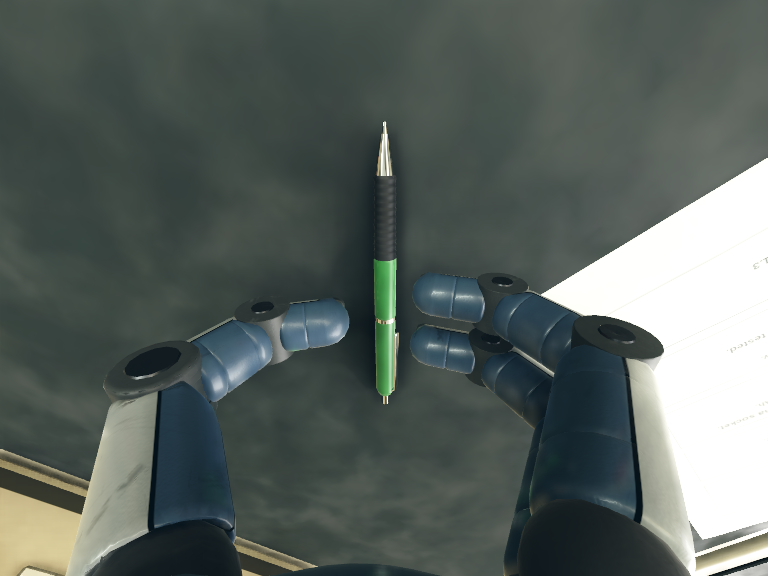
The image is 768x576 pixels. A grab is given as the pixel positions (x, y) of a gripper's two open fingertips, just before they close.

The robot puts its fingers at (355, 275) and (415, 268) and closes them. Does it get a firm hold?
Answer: Yes

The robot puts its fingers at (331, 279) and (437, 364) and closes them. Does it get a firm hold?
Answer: Yes

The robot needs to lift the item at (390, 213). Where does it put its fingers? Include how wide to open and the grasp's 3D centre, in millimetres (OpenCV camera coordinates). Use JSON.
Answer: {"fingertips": [[352, 283], [417, 281]], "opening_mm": 30, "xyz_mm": [0, -3, 137]}

